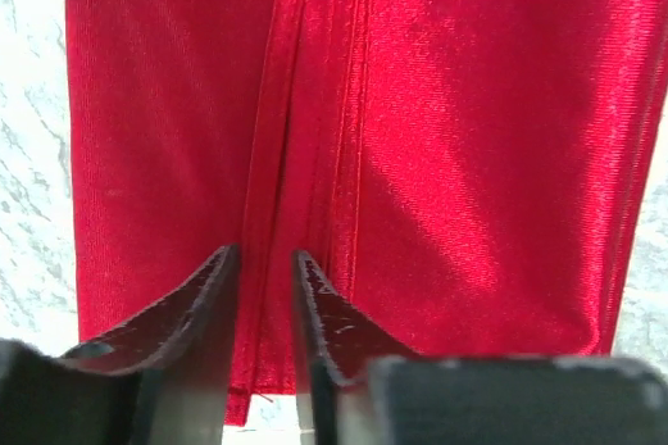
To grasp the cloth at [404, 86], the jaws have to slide right.
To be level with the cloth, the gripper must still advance 1 inch.
